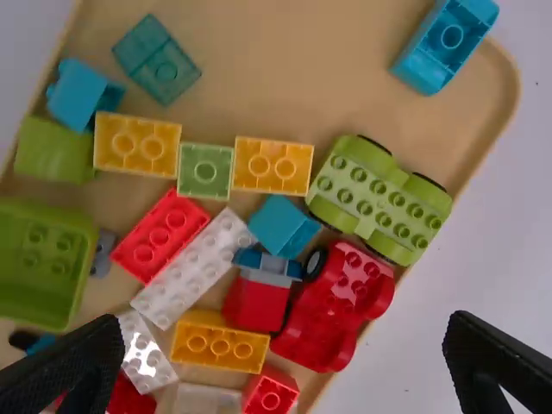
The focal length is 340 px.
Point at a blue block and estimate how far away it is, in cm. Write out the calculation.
Pixel: (454, 28)
Edge pixels: (423, 23), (469, 56)
Apparent span = √((469 - 423)² + (56 - 23)²) = 57 px
Physical span ≈ 3.4 cm
Depth = focal length · physical span / apparent span = 340 · 3.4 / 57 = 20.3 cm
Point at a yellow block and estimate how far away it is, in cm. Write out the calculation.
Pixel: (131, 144)
Edge pixels: (94, 139), (177, 150)
Apparent span = √((177 - 94)² + (150 - 139)²) = 84 px
Physical span ≈ 4.7 cm
Depth = focal length · physical span / apparent span = 340 · 4.7 / 84 = 19.0 cm
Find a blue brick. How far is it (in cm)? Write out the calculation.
Pixel: (280, 226)
Edge pixels: (259, 209), (305, 246)
Apparent span = √((305 - 259)² + (246 - 209)²) = 59 px
Physical span ≈ 3.8 cm
Depth = focal length · physical span / apparent span = 340 · 3.8 / 59 = 21.9 cm
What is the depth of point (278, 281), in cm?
22.6
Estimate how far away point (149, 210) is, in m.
0.23
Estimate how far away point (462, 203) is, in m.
0.26
